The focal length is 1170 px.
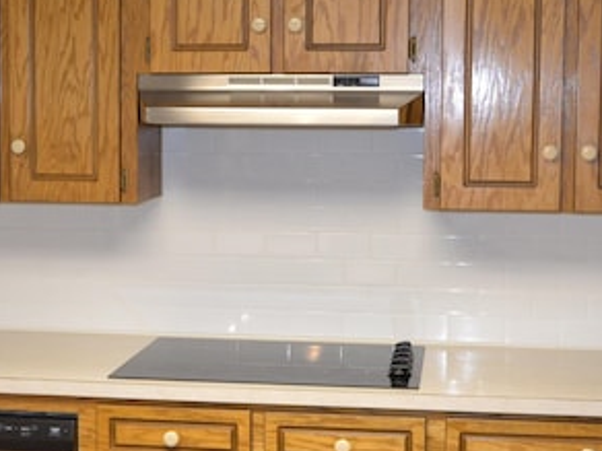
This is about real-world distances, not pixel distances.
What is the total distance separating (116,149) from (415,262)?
0.93 meters

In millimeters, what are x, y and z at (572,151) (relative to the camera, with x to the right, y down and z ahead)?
(698, -192, 3030)

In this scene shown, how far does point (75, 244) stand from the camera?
11.6 feet

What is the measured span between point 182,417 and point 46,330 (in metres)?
0.81

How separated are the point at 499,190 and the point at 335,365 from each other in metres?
0.64

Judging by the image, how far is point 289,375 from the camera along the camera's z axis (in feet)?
9.84

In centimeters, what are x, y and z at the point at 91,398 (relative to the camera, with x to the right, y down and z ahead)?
(-53, 44, 293)

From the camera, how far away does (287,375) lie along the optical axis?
9.83 ft

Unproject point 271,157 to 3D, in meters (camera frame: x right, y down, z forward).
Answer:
(-0.09, -0.20, 3.42)

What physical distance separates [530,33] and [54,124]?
1.29 meters

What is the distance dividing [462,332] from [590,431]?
0.67 metres

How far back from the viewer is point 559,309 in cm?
337

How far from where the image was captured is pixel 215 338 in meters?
3.45

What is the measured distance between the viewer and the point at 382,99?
9.87 ft

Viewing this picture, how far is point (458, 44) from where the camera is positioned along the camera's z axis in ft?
9.92

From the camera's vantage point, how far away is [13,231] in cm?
354

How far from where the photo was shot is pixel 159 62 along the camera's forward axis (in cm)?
310

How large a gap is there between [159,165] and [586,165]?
1222 millimetres
